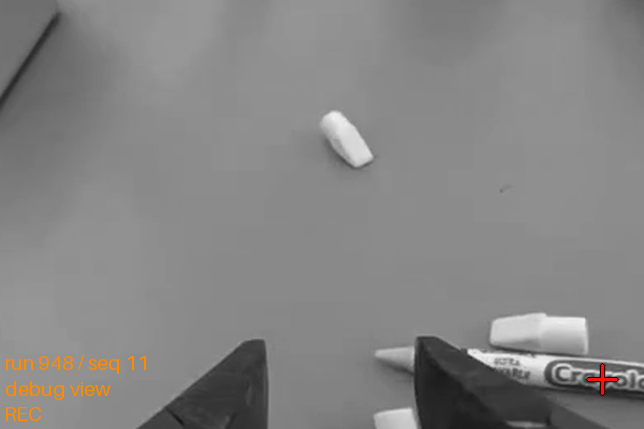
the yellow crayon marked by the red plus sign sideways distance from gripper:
6.9 centimetres right
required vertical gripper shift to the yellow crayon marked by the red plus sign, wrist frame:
1.5 centimetres down
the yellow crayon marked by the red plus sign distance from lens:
13.5 centimetres
